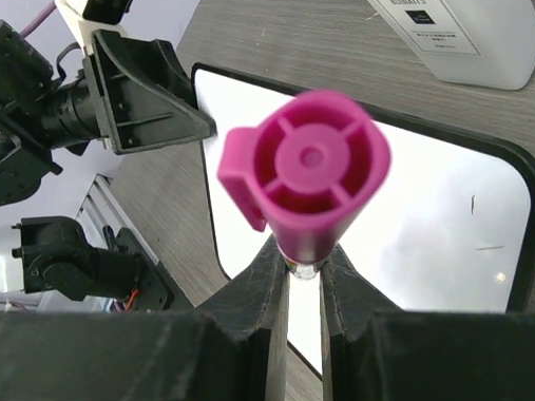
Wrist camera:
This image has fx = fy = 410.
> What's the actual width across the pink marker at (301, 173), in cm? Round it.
2 cm.
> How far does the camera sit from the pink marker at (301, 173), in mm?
60 mm.
